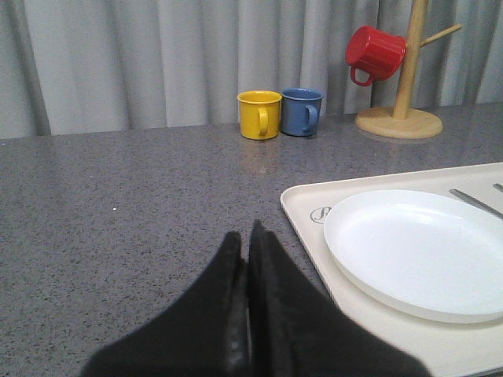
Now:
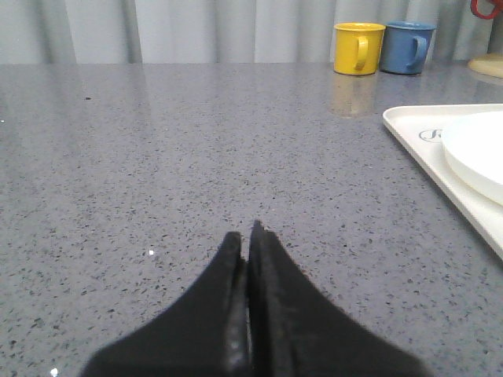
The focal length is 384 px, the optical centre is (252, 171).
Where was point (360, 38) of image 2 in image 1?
[260, 110]
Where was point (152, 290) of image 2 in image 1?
out of view
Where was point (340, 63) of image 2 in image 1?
[246, 129]
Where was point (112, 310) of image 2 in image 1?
out of view
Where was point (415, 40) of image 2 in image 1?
[307, 109]
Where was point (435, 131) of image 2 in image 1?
[323, 209]
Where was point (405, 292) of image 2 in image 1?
out of view
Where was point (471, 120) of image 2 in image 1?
[349, 202]
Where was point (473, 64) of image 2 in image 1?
[358, 121]
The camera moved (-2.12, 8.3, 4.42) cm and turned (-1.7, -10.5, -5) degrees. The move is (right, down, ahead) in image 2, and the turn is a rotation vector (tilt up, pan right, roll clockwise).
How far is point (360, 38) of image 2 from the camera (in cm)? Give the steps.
Same point in image 1: (260, 110)
Lens distortion: small
With the camera's turn undone = (260, 110) rotated by (1.7, 10.5, 5) degrees = (338, 101)
Disparity in y = 101 − 38 = 63 px
Pixels from centre = 101 − 171 = -70 px
Depth = (focal length × move down − pixels from centre × move ahead) / disparity = (384 × 8.3 − (-70) × 4.42) / 63 = (3187.2 − (-309.4)) / 63 = 3496.6 / 63 = 55.5 cm
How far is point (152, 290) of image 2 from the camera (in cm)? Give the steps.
Same point in image 1: out of view, so can't triangulate
Depth by eye ≈ 19.9 cm
